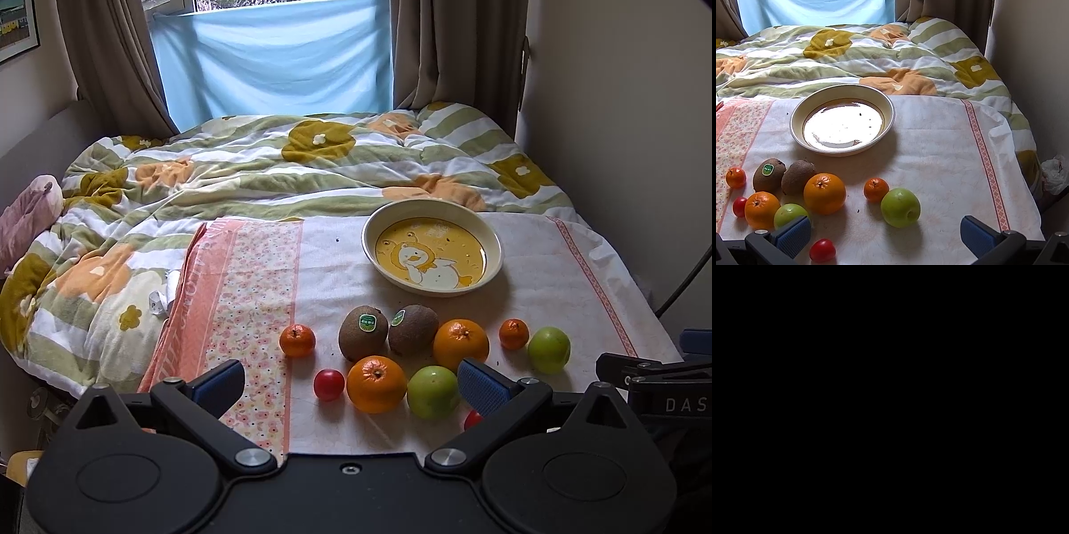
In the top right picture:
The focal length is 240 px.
i wonder if the apple at pixel (900,207) is wider than 0.087 m

Nope

